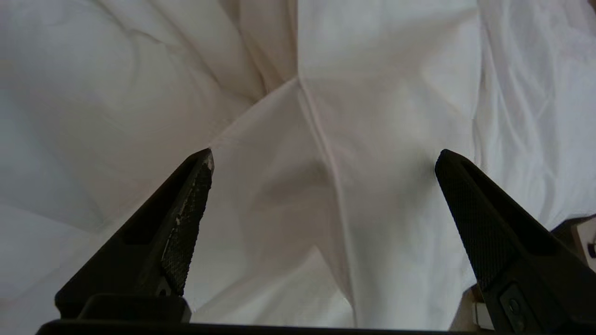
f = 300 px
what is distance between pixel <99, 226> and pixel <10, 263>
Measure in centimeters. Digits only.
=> 5.4
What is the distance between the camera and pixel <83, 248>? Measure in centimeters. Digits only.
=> 22.8
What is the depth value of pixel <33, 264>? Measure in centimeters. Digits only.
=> 21.2
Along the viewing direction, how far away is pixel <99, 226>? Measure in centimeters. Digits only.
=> 23.6
